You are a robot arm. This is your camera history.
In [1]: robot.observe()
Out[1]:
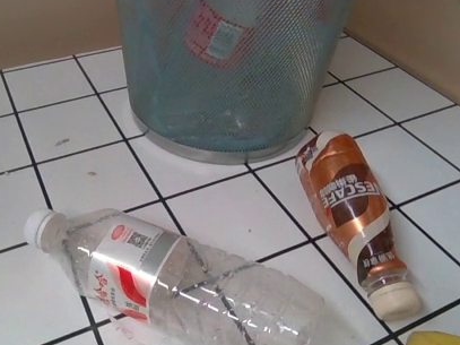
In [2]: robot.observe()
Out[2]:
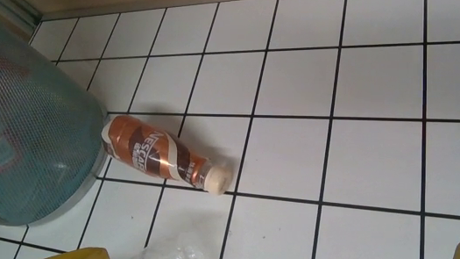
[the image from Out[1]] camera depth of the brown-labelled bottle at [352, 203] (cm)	35.5
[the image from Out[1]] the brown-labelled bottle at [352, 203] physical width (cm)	4.8
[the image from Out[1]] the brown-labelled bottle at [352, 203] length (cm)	16.6
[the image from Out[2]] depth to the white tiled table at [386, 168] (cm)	35.8
